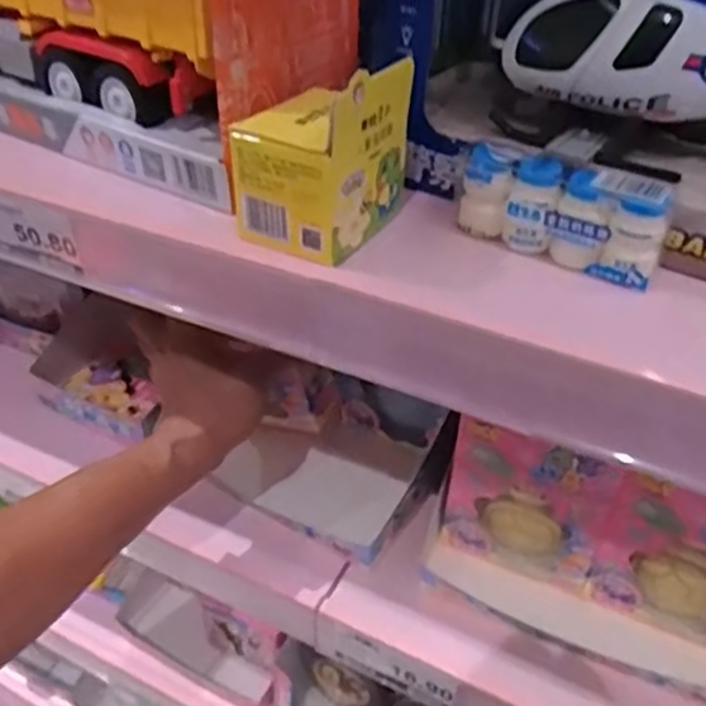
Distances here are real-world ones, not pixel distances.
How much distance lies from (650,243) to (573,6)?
0.127 meters

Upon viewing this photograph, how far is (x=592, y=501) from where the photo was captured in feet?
1.609

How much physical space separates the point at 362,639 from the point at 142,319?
0.901 feet

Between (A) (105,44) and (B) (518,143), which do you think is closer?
(B) (518,143)

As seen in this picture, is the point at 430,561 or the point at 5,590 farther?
the point at 430,561

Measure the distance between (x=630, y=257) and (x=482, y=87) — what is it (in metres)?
0.189

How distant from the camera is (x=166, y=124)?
17.46 inches

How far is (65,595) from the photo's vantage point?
1.431 feet

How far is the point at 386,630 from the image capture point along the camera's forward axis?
1.709ft

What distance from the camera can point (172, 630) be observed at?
840 millimetres

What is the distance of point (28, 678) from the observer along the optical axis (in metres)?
1.098

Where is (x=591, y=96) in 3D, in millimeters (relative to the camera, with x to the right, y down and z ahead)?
(123, -132, 388)

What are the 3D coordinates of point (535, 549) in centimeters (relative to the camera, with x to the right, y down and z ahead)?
(13.4, 14.4, 55.0)

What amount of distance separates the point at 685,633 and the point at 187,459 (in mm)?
369

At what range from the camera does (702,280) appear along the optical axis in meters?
0.379

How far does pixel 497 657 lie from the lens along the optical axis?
0.518 meters

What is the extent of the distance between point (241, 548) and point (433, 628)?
158mm

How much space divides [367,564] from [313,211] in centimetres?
30.4

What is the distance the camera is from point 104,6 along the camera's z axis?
1.372 feet

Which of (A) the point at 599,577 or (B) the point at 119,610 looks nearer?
(A) the point at 599,577

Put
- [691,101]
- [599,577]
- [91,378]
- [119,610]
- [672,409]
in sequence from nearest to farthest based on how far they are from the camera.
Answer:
[672,409] < [691,101] < [599,577] < [91,378] < [119,610]

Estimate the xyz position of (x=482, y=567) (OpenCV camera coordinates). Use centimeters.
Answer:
(9.8, 16.2, 56.6)

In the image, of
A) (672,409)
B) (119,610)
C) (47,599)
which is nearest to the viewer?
(672,409)
